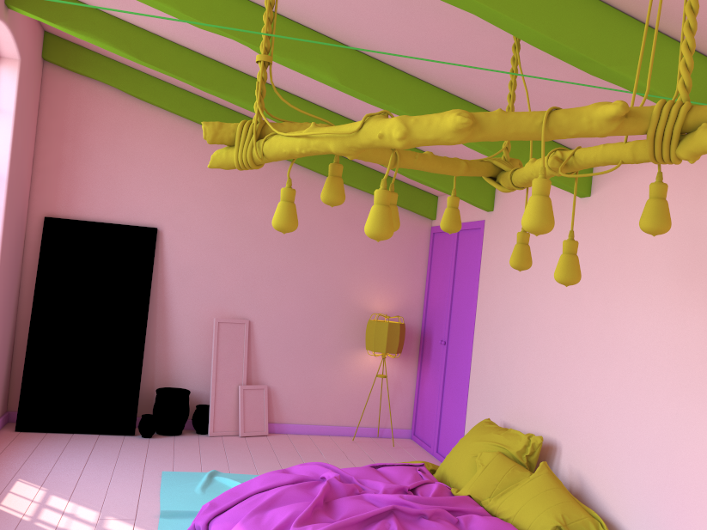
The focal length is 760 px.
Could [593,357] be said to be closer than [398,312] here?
Yes

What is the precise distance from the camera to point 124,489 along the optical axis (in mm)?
6217

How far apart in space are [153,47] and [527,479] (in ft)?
15.4

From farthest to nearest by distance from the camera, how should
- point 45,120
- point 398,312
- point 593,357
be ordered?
point 398,312 → point 45,120 → point 593,357

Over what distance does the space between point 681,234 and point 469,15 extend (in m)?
1.84

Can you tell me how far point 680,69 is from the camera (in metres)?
2.31

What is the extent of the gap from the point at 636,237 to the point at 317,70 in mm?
2404

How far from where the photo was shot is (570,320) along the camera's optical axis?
18.7ft

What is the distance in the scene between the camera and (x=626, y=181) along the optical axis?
515cm

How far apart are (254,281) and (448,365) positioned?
94.5 inches

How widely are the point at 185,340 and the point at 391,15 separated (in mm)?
5193

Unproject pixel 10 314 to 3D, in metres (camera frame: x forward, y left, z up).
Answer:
(7.89, 3.48, -0.51)

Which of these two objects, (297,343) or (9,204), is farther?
(297,343)

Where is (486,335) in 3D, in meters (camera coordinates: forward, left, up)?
(7.24, -1.28, -0.67)

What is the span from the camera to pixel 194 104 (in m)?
8.45

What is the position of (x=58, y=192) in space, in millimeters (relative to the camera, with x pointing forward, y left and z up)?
(8282, 3141, 770)

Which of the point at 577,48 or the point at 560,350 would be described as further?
the point at 560,350

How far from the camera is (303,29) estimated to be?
5.12 m

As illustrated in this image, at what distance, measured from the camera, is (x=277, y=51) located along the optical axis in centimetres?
508

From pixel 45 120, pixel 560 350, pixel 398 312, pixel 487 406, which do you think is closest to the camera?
pixel 560 350

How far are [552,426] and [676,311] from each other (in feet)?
5.55

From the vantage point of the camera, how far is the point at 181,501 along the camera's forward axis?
6029 mm

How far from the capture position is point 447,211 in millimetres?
3540
